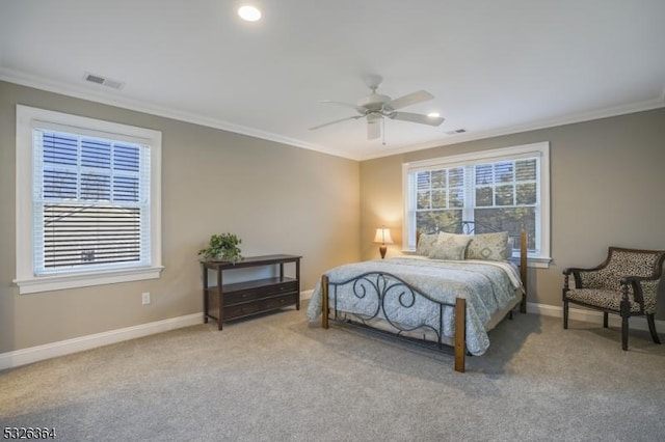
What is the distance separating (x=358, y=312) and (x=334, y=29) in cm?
263

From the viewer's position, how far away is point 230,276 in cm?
449

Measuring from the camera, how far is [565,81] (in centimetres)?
320

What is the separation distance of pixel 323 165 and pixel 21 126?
3859 millimetres

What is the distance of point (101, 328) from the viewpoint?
348cm

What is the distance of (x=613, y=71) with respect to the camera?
2.99 meters

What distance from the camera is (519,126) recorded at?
181 inches

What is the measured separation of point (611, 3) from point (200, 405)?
3.70m

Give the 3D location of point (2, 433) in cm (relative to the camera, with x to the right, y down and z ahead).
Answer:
(-197, 127, 202)

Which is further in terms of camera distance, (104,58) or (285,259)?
(285,259)

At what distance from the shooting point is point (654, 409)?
2.25m

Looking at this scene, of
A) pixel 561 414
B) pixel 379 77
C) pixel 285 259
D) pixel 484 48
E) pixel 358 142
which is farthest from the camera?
pixel 358 142

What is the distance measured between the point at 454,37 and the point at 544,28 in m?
0.59

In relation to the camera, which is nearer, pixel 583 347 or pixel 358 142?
pixel 583 347

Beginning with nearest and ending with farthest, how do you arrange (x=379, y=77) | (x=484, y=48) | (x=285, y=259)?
1. (x=484, y=48)
2. (x=379, y=77)
3. (x=285, y=259)

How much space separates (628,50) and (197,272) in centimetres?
472

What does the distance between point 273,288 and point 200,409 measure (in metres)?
2.23

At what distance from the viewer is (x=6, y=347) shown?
9.67 ft

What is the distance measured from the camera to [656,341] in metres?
3.41

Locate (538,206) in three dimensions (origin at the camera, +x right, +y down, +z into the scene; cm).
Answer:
(281, -19, 460)

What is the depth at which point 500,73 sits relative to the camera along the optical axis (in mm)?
3020

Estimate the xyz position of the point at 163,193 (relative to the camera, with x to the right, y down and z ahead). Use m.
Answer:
(-1.96, -0.32, 3.92)

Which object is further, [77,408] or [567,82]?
[567,82]
